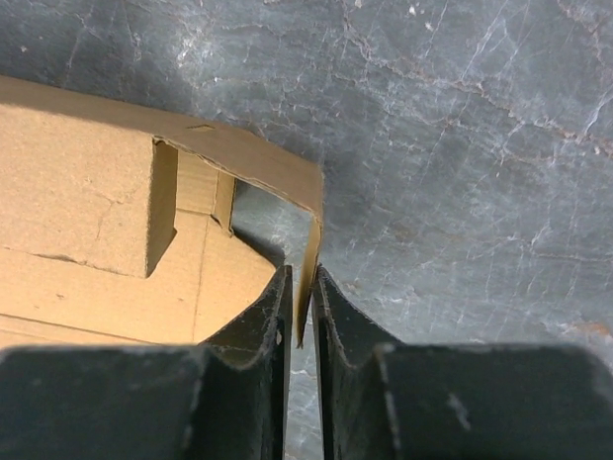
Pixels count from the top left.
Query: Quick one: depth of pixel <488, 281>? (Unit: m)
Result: 0.22 m
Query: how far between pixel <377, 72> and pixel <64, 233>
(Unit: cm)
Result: 15 cm
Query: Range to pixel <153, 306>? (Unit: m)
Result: 0.23 m
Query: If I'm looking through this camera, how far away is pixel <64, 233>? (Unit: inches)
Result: 5 in
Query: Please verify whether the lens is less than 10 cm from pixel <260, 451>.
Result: yes
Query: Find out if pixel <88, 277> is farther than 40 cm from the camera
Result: no
